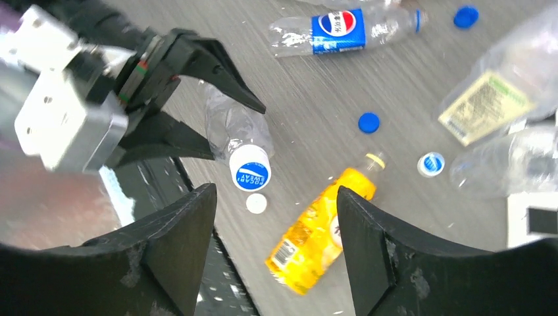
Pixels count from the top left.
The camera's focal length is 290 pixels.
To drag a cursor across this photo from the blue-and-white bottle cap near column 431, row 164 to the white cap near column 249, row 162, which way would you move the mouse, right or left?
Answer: left
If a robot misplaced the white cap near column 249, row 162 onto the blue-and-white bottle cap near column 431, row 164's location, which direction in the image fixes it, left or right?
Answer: left
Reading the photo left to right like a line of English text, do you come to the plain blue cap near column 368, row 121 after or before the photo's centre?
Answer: after
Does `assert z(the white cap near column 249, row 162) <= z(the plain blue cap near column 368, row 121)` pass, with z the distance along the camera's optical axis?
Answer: yes
